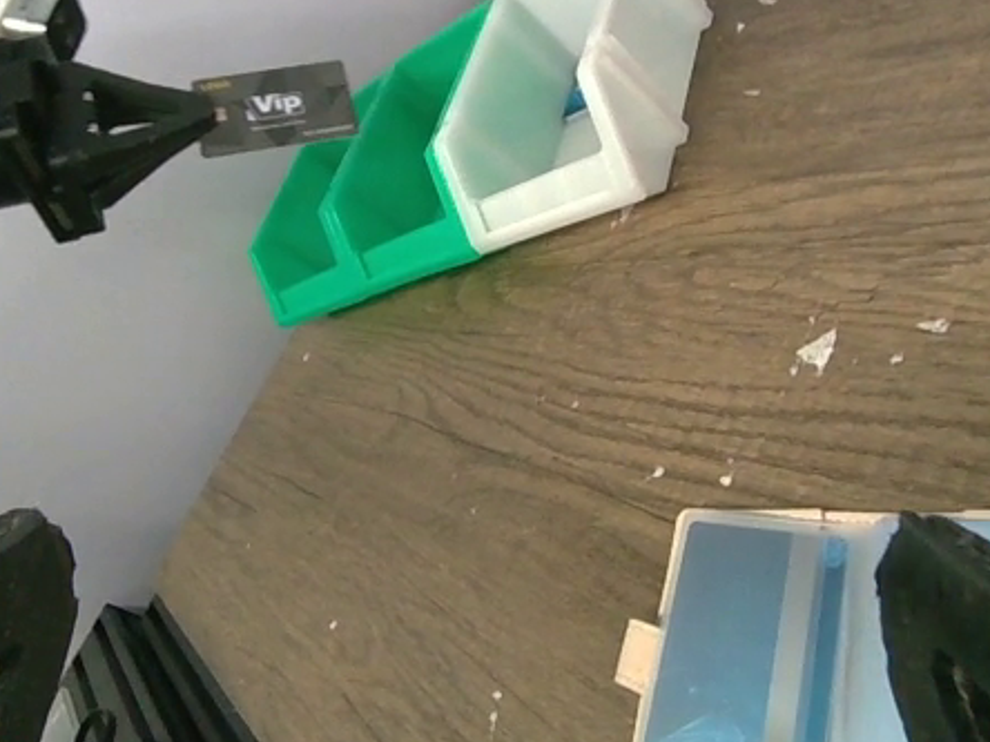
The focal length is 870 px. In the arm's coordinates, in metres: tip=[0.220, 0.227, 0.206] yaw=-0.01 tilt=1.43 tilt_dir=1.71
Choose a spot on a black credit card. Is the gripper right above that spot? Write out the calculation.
Black credit card: pixel (299, 103)
Spot straight below the gripper: below the image
Error right in the image ≈ -0.165 m
Error up in the image ≈ 0.377 m
Image right, in the arm's axes = (cos(yaw), sin(yaw)) = (cos(-0.01), sin(-0.01)) = (1.000, -0.010)
Image up, in the arm's axes = (-sin(yaw), cos(yaw)) = (0.010, 1.000)
Move = error right × image right + error up × image up = -0.165 × (1.000, -0.010) + 0.377 × (0.010, 1.000) = (-0.161, 0.379) m
Goal = tip + move = (0.220, 0.227) + (-0.161, 0.379) = (0.059, 0.606) m
Distance to move = √((-0.161)² + 0.379²) = 0.412 m
Lined up (within 0.02 m)? 0.412 ≥ 0.02, so no
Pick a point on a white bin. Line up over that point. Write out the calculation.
White bin: pixel (607, 14)
Spot straight below the gripper: below the image
Error right in the image ≈ -0.012 m
Error up in the image ≈ 0.361 m
Image right, in the arm's axes = (cos(yaw), sin(yaw)) = (cos(-0.01), sin(-0.01)) = (1.000, -0.010)
Image up, in the arm's axes = (-sin(yaw), cos(yaw)) = (0.010, 1.000)
Move = error right × image right + error up × image up = -0.012 × (1.000, -0.010) + 0.361 × (0.010, 1.000) = (-0.008, 0.361) m
Goal = tip + move = (0.220, 0.227) + (-0.008, 0.361) = (0.212, 0.588) m
Distance to move = √((-0.008)² + 0.361²) = 0.361 m
Lined up before the move (within 0.02 m)? 0.361 ≥ 0.02, so no
